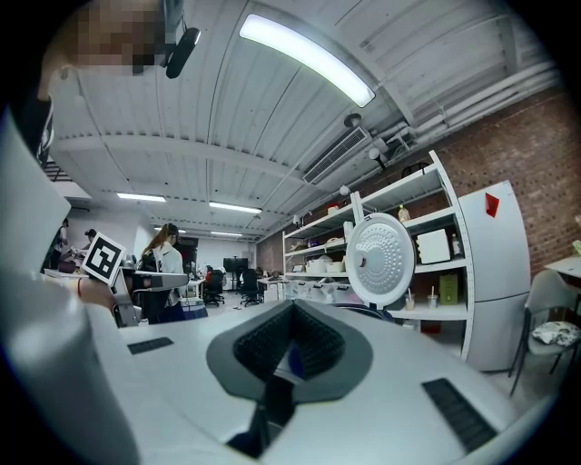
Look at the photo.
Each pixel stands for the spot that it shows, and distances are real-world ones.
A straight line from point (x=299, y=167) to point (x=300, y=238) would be 1.58 metres long.
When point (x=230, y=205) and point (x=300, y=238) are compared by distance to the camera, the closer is point (x=230, y=205).
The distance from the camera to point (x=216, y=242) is 5.49 metres.
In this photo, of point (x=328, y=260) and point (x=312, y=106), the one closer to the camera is point (x=312, y=106).
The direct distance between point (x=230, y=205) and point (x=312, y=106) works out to 2.38 metres.
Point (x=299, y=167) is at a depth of 2.35 metres.
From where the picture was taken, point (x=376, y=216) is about 0.36 metres away.
